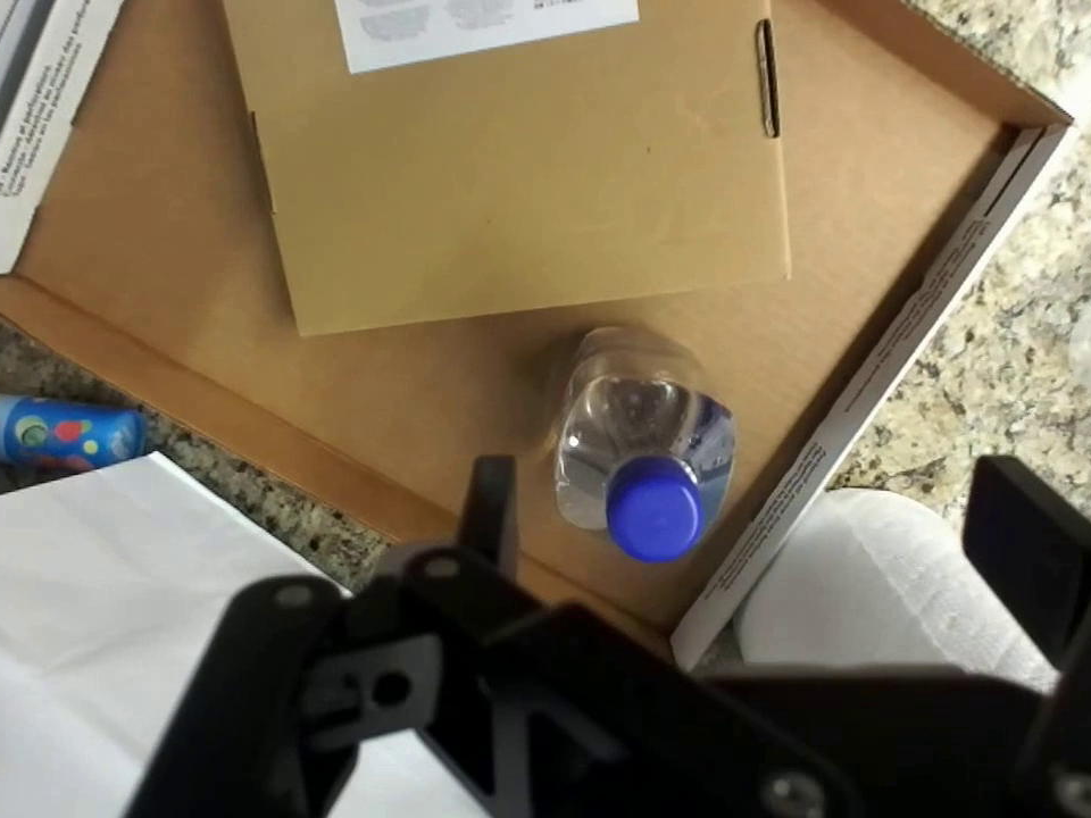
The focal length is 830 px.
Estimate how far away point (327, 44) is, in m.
0.357
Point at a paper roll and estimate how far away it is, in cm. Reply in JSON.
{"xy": [872, 578], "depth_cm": 34.5}
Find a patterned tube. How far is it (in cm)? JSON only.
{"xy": [30, 428], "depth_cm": 40.3}
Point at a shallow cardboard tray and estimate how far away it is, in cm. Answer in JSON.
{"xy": [406, 410], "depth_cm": 43.0}
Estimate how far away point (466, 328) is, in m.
0.420
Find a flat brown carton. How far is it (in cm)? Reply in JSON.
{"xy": [531, 193], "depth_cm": 36.0}
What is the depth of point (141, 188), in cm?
40.4
